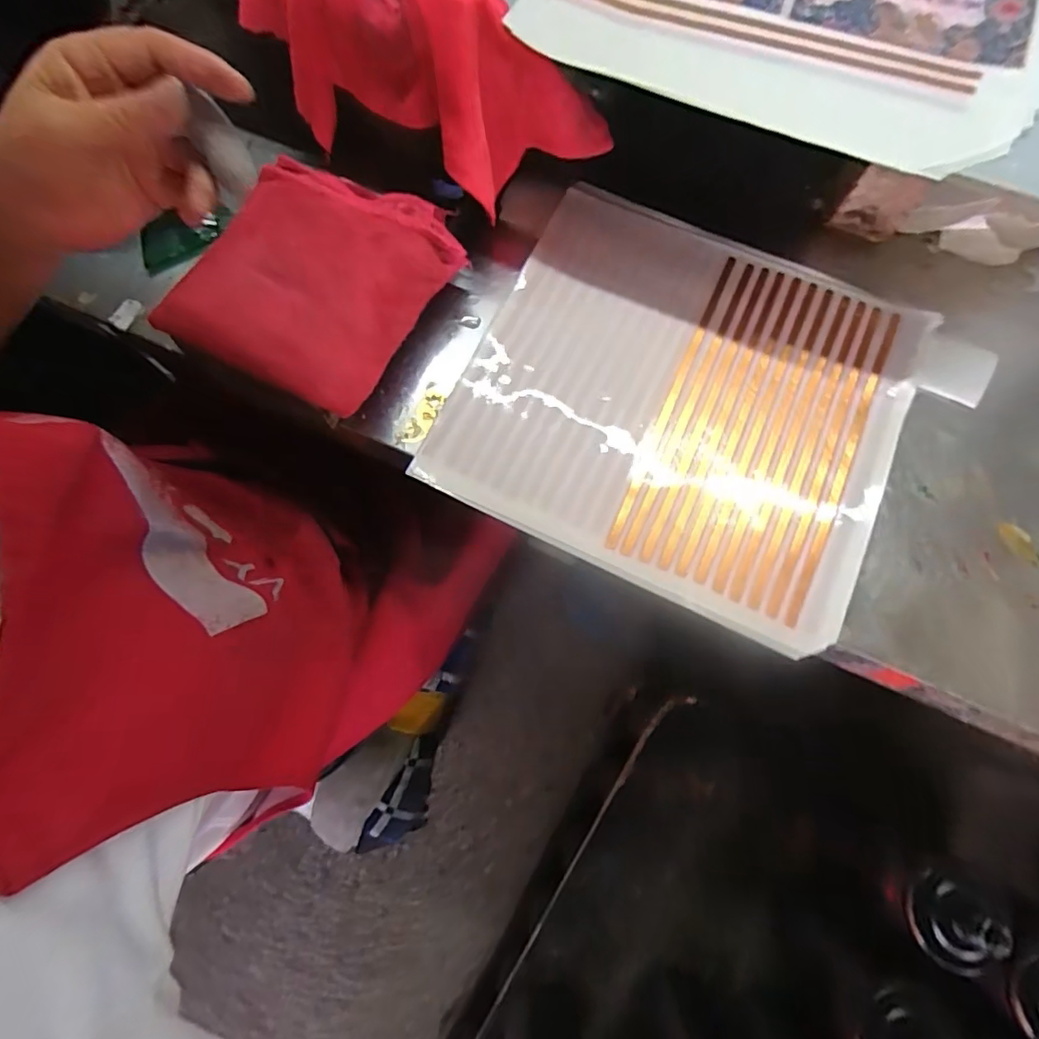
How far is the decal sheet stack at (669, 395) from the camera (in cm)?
39.7
